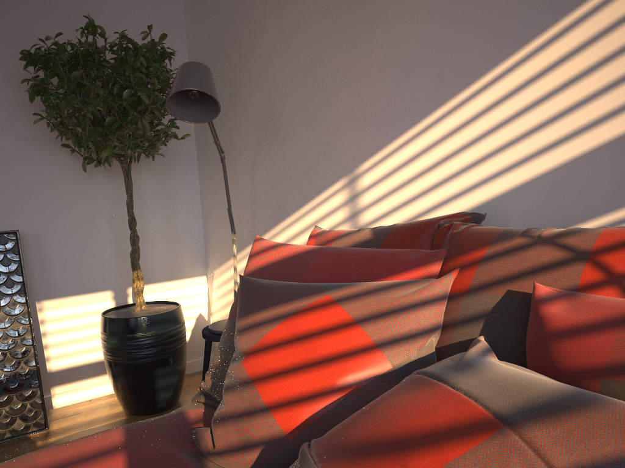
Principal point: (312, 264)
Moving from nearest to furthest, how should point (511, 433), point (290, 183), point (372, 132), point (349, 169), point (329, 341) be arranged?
point (511, 433) → point (329, 341) → point (372, 132) → point (349, 169) → point (290, 183)

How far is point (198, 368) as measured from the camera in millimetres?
3511

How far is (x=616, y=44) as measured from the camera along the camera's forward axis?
1.34 m

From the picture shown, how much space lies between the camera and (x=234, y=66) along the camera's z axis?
9.46 feet

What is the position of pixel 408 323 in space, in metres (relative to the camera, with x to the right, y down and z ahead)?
(0.22, 0.14, 1.25)

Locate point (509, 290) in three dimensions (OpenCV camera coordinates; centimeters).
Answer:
(45, 6, 123)

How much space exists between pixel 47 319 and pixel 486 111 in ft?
8.23

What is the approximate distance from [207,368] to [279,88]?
1.42 meters

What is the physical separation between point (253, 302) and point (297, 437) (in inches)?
16.8

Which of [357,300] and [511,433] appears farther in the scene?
[357,300]

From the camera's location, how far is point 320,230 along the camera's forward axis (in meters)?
2.14

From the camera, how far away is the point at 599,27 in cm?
137

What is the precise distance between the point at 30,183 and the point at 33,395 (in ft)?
3.63

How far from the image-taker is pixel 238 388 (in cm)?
129

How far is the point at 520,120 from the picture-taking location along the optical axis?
1.58m

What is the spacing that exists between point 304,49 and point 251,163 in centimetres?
71

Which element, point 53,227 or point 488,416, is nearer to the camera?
point 488,416

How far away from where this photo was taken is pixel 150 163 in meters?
3.24

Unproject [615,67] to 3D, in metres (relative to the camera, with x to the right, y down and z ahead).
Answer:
(0.76, -0.49, 1.35)

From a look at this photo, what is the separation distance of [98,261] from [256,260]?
5.54 ft

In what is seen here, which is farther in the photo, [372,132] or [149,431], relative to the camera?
[372,132]

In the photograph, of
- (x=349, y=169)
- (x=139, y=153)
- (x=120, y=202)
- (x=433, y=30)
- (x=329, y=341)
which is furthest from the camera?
(x=120, y=202)

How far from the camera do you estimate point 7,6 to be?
9.03 feet
